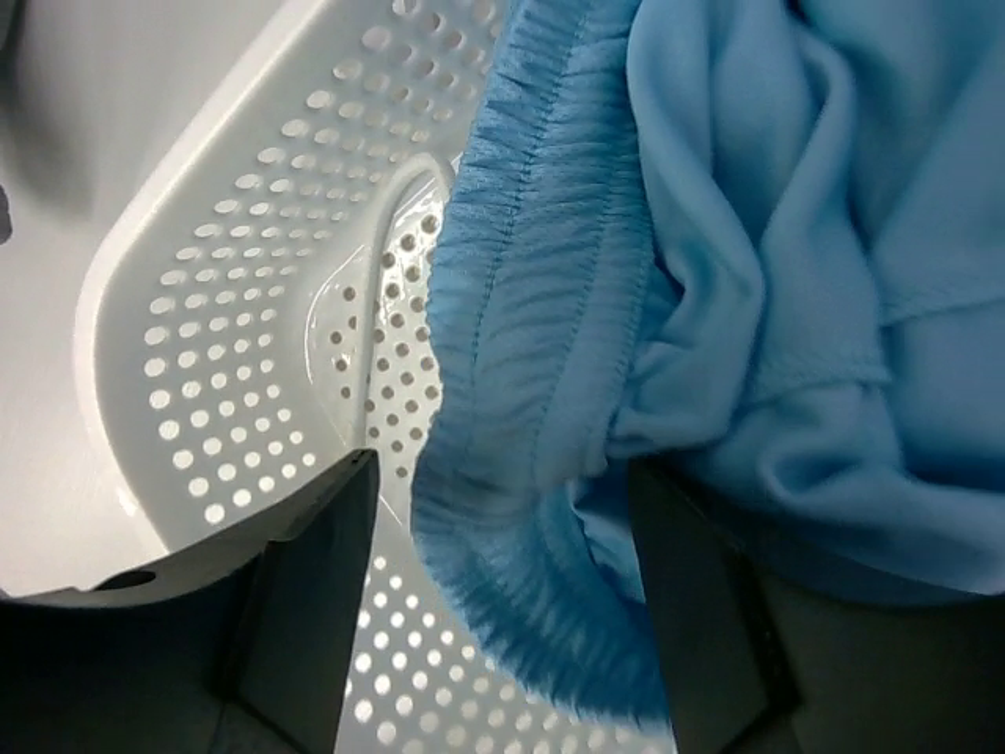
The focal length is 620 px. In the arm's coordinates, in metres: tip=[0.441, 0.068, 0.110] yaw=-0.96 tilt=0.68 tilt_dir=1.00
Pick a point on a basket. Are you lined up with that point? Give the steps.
Basket: at (253, 336)
Spot straight below the gripper: (501, 463)
Error right in the image ~ -0.129 m
Error up in the image ~ 0.013 m
Image right, in the arm's axes = (cos(yaw), sin(yaw)) = (cos(-0.96), sin(-0.96)) = (0.574, -0.819)
Image up, in the arm's axes = (-sin(yaw), cos(yaw)) = (0.819, 0.574)
Move = error right * image right + error up * image up = -0.129 * (0.574, -0.819) + 0.013 * (0.819, 0.574) = (-0.063, 0.113) m
Target = tip + move = (0.441, 0.068) + (-0.063, 0.113) = (0.378, 0.181) m
Length of the move = sqrt((-0.063)**2 + 0.113**2) = 0.129 m
Lined up (within 0.02 m)? 0.129 >= 0.02, so no
